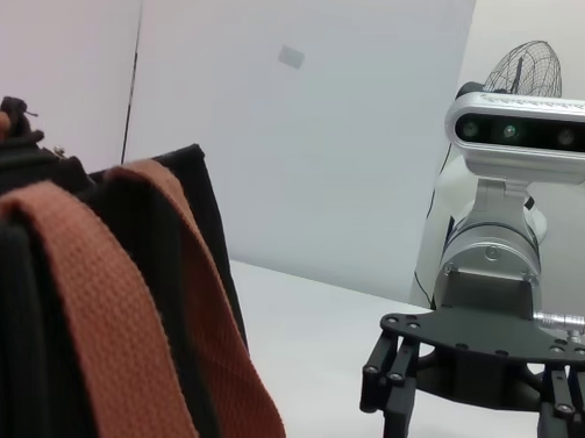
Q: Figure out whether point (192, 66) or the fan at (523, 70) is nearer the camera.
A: Point (192, 66) is closer.
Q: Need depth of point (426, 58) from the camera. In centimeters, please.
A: The depth is 82.8 cm.
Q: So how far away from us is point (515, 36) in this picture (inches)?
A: Its depth is about 80.5 in.
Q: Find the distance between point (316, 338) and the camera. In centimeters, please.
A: Somewhere near 69.8 cm.
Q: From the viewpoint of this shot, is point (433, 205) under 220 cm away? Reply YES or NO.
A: YES
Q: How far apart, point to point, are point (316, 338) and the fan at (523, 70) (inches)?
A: It comes to 63.3 in.
